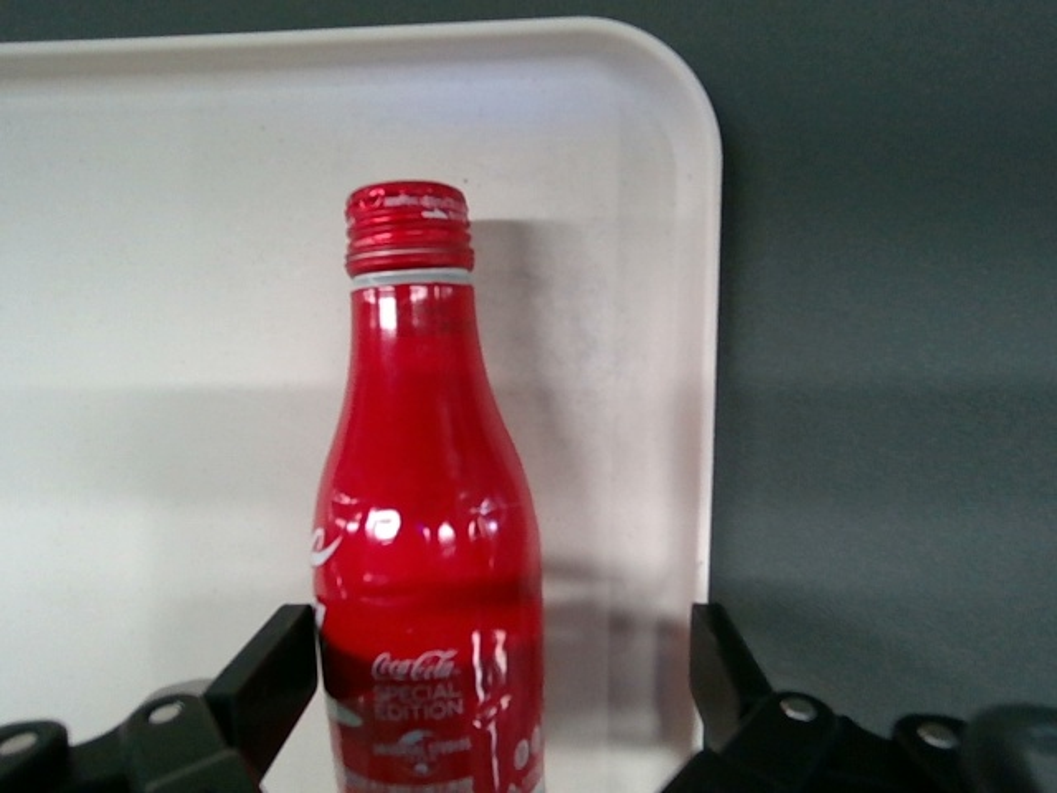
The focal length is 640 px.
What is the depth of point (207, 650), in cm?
19.2
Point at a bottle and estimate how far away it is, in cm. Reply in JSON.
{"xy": [431, 547], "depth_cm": 12.8}
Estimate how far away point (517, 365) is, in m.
0.179
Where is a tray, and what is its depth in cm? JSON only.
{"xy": [199, 248], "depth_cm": 18.4}
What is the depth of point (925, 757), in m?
0.084
